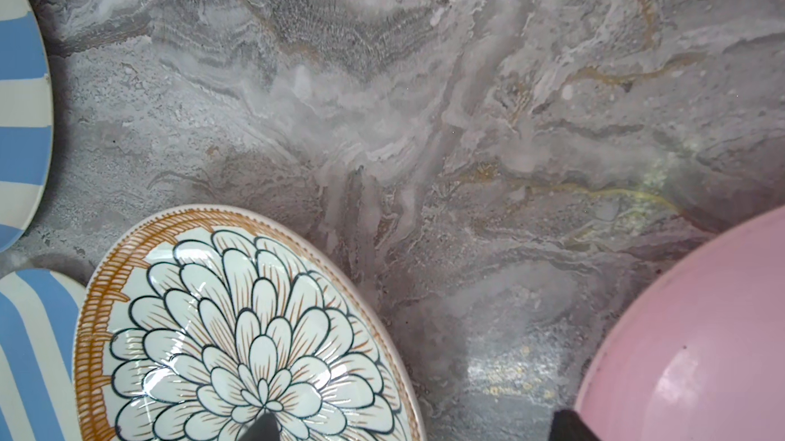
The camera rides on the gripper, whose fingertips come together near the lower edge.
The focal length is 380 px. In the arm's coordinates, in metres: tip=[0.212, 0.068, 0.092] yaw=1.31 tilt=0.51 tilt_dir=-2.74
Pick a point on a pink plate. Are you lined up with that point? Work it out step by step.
Pink plate: at (764, 392)
Spot straight below the gripper: (468, 321)
Error right in the picture ≈ 0.108 m
Error up in the picture ≈ -0.012 m
Picture right, in the arm's axes = (cos(yaw), sin(yaw)) = (cos(1.31), sin(1.31)) = (0.258, 0.966)
Picture up, in the arm's axes = (-sin(yaw), cos(yaw)) = (-0.966, 0.258)
Move = error right × picture right + error up × picture up = 0.108 × (0.258, 0.966) + (-0.012) × (-0.966, 0.258) = (0.039, 0.101) m
New position = tip + move = (0.212, 0.068) + (0.039, 0.101) = (0.251, 0.169) m
Distance to move = √(0.039² + 0.101²) = 0.108 m
Lined up (within 0.02 m)? 0.108 ≥ 0.02, so no
